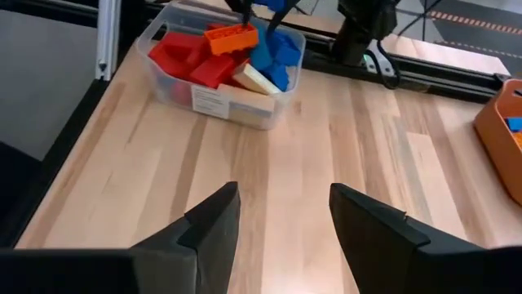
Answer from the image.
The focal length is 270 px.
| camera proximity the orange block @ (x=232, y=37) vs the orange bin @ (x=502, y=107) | the orange block |
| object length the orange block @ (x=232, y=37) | 0.062 m |
